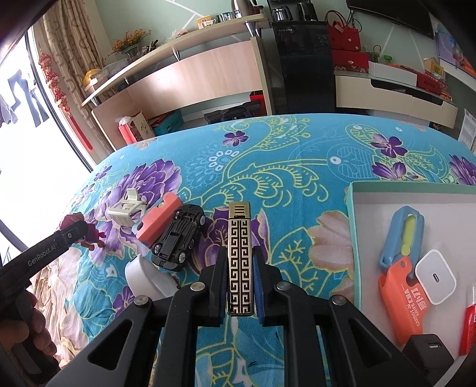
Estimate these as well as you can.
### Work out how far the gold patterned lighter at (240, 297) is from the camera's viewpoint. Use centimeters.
Approximately 9.4 centimeters

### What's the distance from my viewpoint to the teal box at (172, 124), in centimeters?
Approximately 146.4 centimeters

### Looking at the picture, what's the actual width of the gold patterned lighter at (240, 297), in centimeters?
Approximately 1.4 centimeters

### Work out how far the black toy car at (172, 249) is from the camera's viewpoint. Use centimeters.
Approximately 15.4 centimeters

